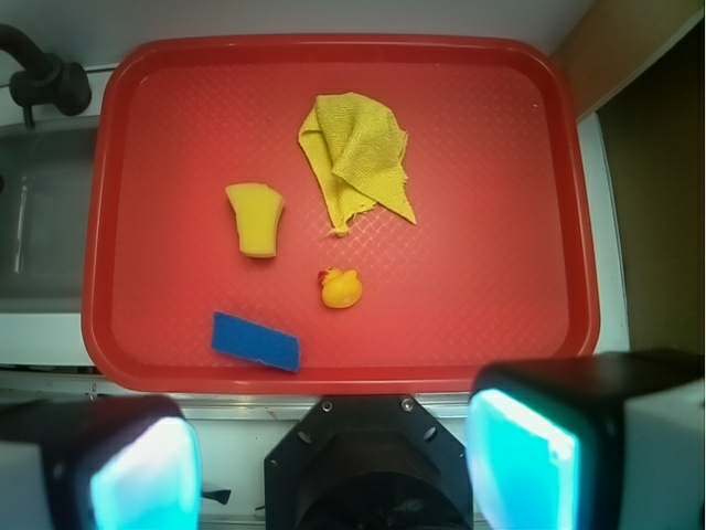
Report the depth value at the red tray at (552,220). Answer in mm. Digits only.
306

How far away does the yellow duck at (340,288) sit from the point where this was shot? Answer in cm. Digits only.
27.9

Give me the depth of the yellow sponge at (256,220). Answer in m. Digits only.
0.283

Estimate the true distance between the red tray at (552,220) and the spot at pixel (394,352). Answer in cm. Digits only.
17.8

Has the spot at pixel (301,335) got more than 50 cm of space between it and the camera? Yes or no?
no

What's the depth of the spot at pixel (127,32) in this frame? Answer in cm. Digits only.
29.9

